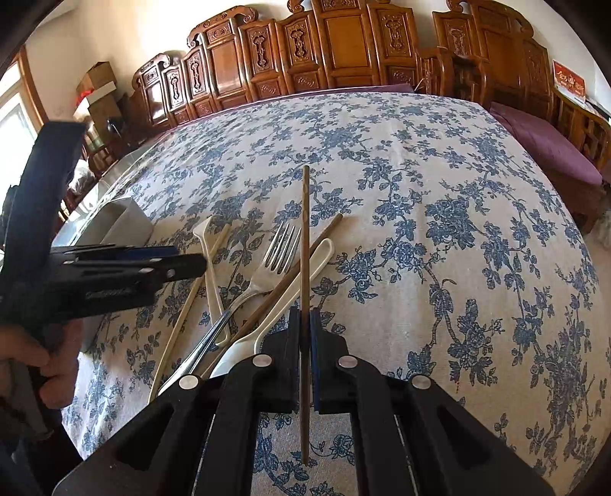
The real-world distance between the surface at (400, 69) and the surface at (369, 188) is approximately 106 cm.
The surface at (369, 188) appears at a camera distance of 22 cm.
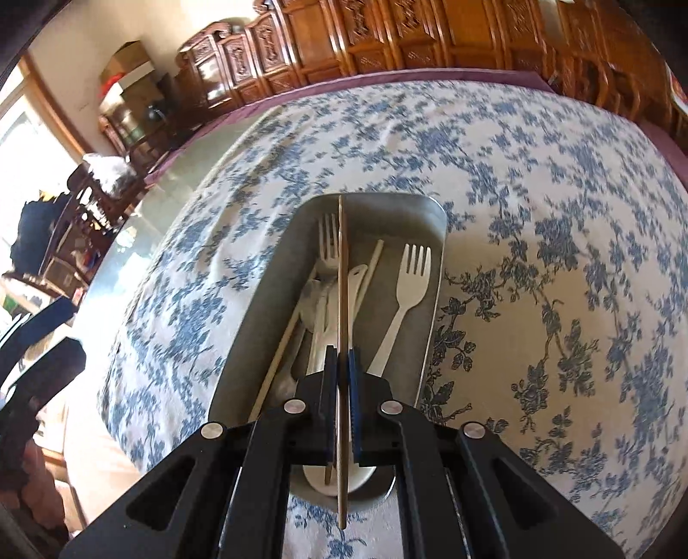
The real-world distance between the surface at (428, 217) and the surface at (448, 379) is approximately 12 cm.
The surface at (448, 379) appears at a camera distance of 16 cm.
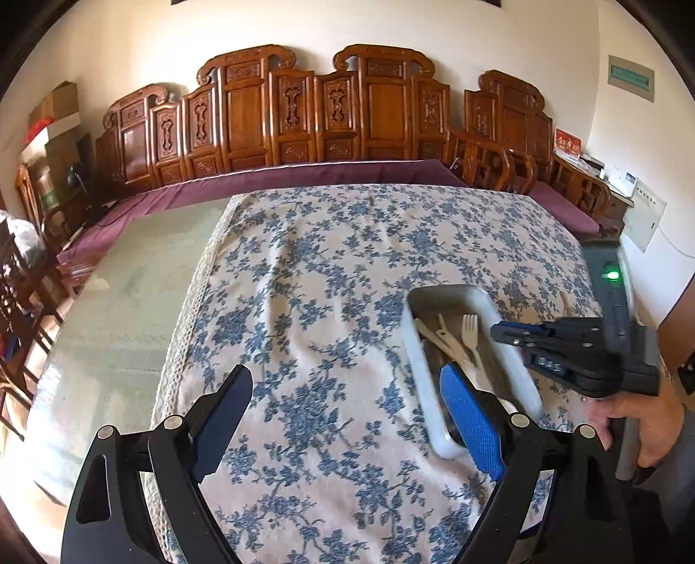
The real-world distance between the surface at (499, 297) and the surface at (265, 98) is approximately 132 cm.
The surface at (241, 159) appears at a camera distance of 116 cm.
